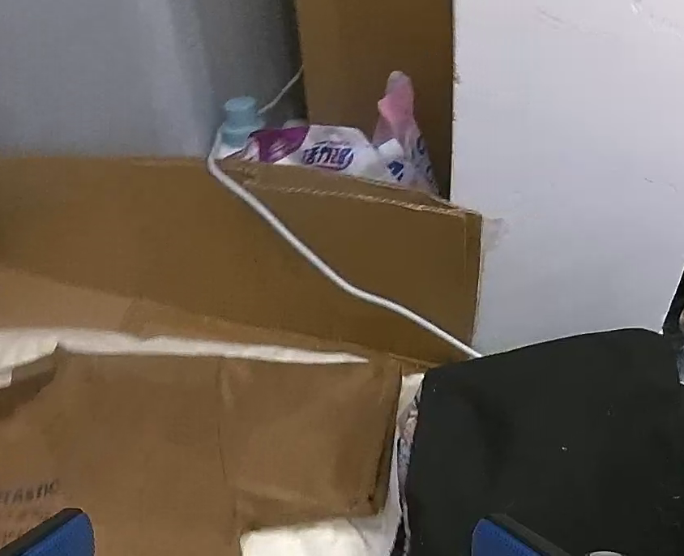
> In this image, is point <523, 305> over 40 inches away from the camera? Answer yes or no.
no
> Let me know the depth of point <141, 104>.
about 27.2 inches
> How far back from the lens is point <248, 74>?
about 32.4 inches
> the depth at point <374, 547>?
about 19.1 inches
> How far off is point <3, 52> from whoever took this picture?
about 26.9 inches
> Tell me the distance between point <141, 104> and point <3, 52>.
about 9.0 inches
